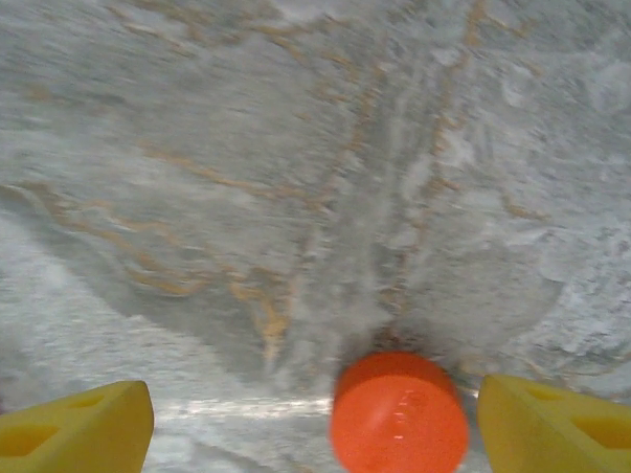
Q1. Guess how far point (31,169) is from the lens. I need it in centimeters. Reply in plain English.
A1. Point (31,169) sits about 16.4 centimeters away.

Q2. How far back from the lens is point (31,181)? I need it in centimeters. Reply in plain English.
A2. Somewhere near 16.5 centimeters.

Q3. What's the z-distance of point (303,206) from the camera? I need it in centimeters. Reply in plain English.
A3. I'd say 15.4 centimeters.

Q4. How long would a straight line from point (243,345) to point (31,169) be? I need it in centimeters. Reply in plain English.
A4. It's about 11.3 centimeters.

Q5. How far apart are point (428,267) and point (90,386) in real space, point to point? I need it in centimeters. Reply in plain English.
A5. Around 15.8 centimeters, point to point.

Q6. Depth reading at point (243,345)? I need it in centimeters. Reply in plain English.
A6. It's 16.9 centimeters away.

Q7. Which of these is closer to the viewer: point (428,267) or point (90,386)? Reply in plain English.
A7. That's point (428,267).

